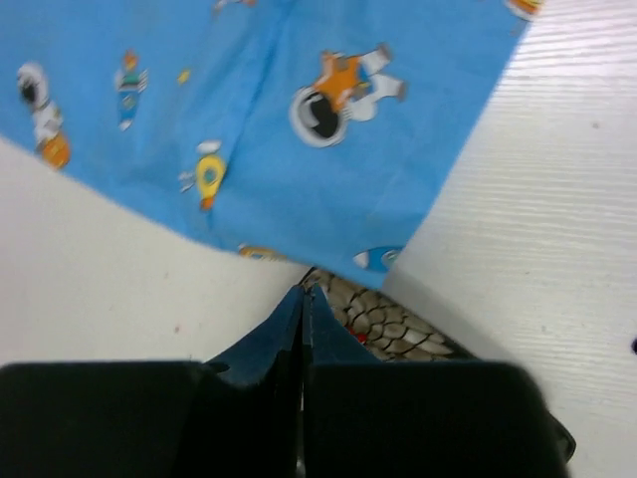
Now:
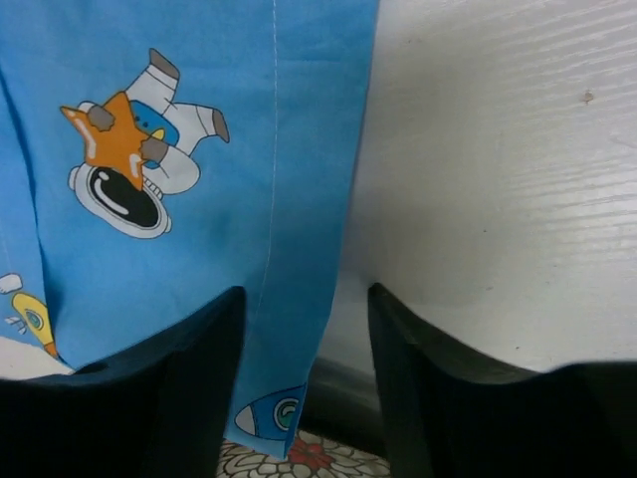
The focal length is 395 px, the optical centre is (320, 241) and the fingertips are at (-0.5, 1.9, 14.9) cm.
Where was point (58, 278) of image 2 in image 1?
[237, 156]
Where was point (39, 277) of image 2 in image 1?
[230, 149]
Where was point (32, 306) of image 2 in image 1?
[215, 166]
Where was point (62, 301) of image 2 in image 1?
[231, 172]
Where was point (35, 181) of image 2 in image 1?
[261, 91]
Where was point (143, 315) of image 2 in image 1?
[290, 195]
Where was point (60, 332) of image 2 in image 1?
[219, 193]
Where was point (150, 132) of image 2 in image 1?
[360, 82]
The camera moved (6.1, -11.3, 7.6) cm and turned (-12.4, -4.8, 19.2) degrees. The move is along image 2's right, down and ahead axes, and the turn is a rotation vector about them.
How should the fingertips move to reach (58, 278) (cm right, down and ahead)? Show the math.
Same point in image 1: (237, 156)
Lens distortion: small
Without the rotation = (237, 156) rotated by (12.4, 4.8, -19.2) degrees = (227, 94)
Disparity in y = 94 - 278 = -184 px
Pixels from centre = 94 - 241 = -147 px
Depth = (focal length × move down - pixels from centre × move ahead) / disparity = (395 × (-11.3) - (-147) × 7.6) / (-184) = (-4463.5 - (-1117.2)) / (-184) = -3346.3 / (-184) = 18.2 cm
Right of the camera ≈ -12.3 cm
Down from the camera ≈ 1.7 cm
Offset = (right, down, depth) - fingertips = (-12.3, 1.7, 18.2) - (-0.5, 1.9, 14.9) = (-11.8, -0.2, 3.3) cm
Between the fingers? no
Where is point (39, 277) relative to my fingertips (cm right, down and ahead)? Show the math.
Same point in image 1: (230, 149)
Lens distortion: small
Without the rotation = (230, 149) rotated by (12.4, 4.8, -19.2) degrees = (218, 89)
Disparity in y = 89 - 277 = -188 px
Pixels from centre = 89 - 241 = -152 px
Depth = (focal length × move down - pixels from centre × move ahead) / disparity = (395 × (-11.3) - (-152) × 7.6) / (-188) = (-4463.5 - (-1155.2)) / (-188) = -3308.3 / (-188) = 17.6 cm
Right of the camera ≈ -12.7 cm
Down from the camera ≈ 1.6 cm
Offset = (right, down, depth) - fingertips = (-12.7, 1.6, 17.6) - (-0.5, 1.9, 14.9) = (-12.2, -0.3, 2.7) cm
Between the fingers? no
